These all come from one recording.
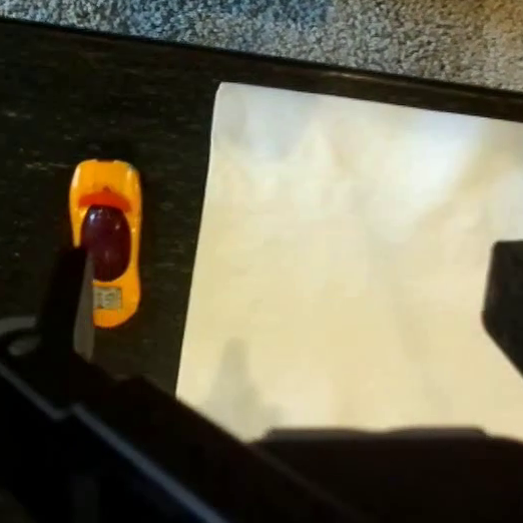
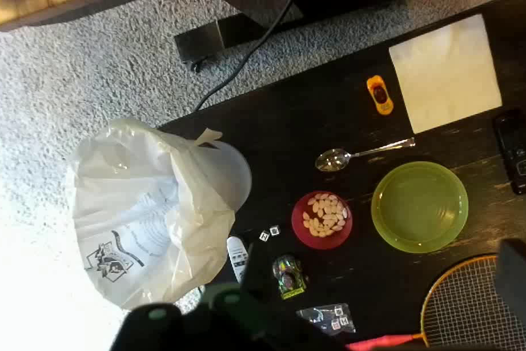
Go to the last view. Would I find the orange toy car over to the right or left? right
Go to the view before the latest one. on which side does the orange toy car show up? left
